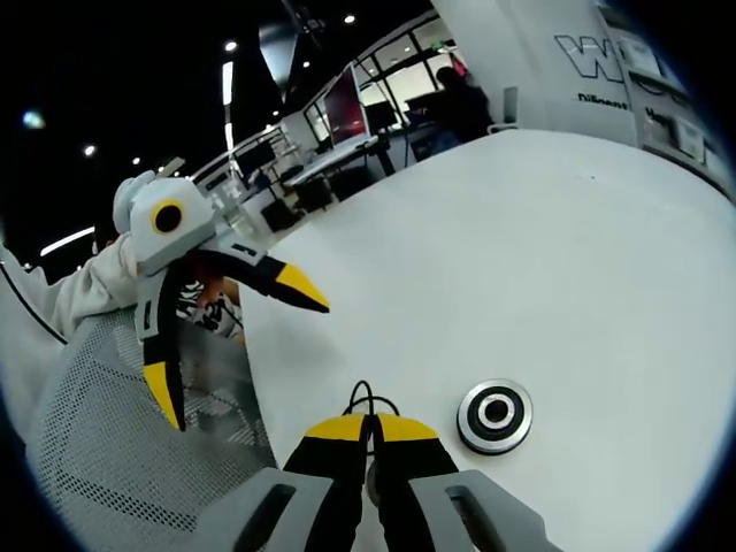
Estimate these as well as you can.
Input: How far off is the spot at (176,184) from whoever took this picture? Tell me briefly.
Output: 12.7cm, roughly.
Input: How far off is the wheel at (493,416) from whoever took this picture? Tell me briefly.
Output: 10.3cm, roughly.
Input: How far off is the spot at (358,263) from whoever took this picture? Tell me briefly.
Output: 30.5cm, roughly.
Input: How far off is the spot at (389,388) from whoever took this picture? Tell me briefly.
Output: 16.2cm, roughly.
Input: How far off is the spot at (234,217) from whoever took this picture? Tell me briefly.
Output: 375.2cm, roughly.
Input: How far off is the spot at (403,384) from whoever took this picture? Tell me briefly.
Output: 16.0cm, roughly.
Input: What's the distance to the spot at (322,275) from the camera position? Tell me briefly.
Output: That's 31.8cm.
